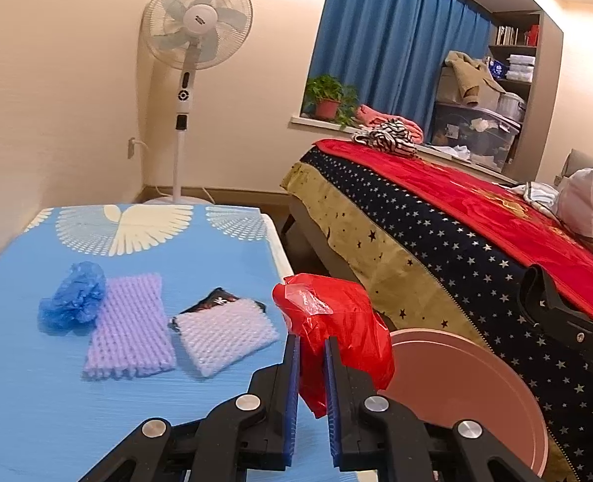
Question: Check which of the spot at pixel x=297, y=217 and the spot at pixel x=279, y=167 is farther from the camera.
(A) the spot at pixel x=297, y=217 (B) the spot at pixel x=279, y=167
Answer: B

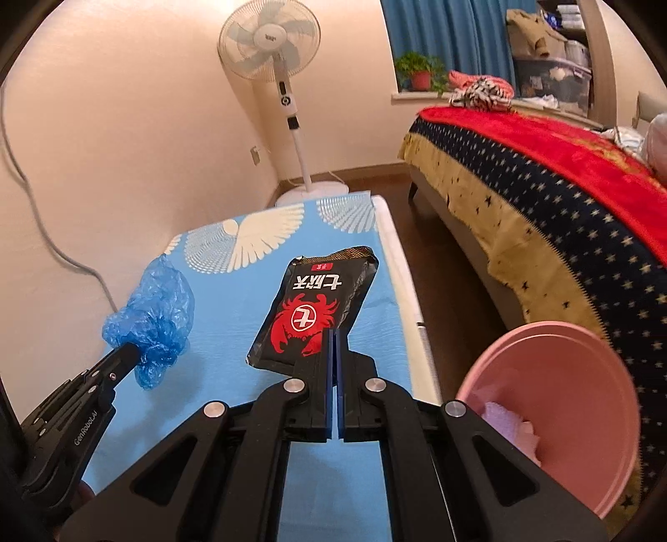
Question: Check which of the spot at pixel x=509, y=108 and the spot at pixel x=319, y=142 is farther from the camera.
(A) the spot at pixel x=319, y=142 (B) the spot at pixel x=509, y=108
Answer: A

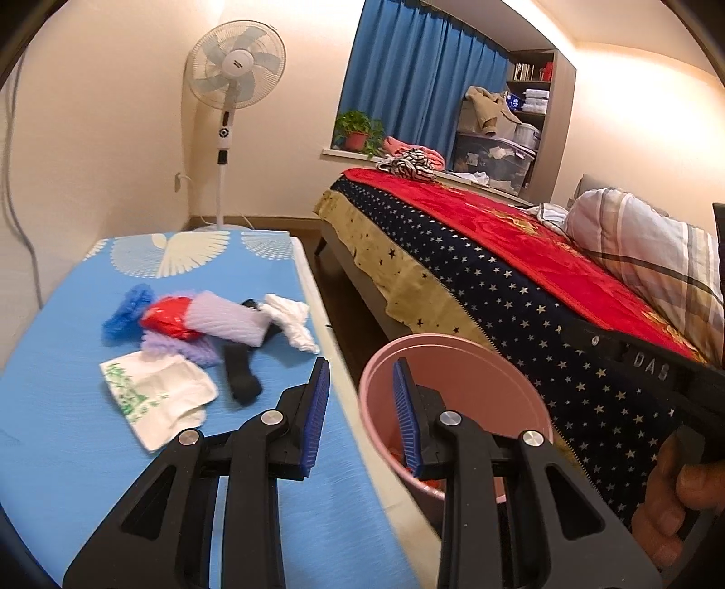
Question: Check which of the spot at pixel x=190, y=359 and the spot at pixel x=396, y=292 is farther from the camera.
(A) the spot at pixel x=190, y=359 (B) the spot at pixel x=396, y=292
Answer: B

